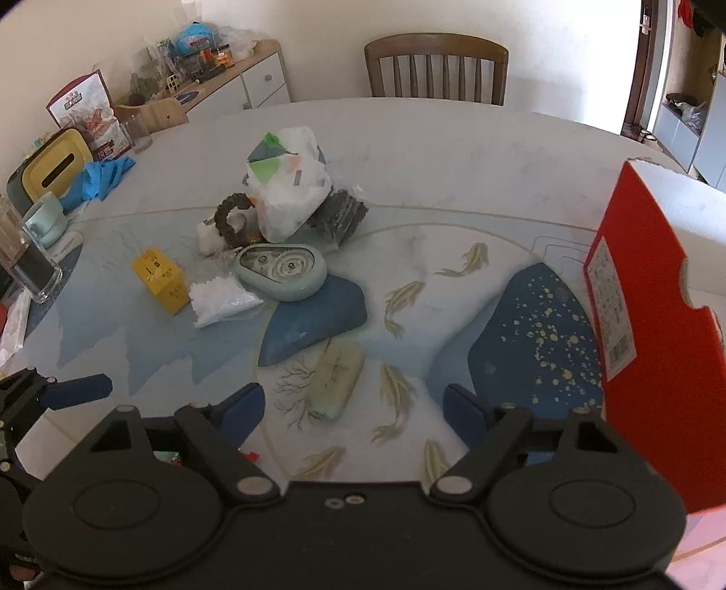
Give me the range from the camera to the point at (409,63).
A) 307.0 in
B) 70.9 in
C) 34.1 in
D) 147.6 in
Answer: C)
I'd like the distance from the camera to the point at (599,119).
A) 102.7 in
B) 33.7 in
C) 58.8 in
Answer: B)
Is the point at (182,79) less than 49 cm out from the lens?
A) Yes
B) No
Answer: B)
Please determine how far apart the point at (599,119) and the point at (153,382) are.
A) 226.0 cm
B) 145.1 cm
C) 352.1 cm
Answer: B)
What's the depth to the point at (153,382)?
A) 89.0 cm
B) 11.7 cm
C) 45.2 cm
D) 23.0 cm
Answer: D)
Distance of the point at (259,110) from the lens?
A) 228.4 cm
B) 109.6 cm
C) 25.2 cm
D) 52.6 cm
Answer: D)
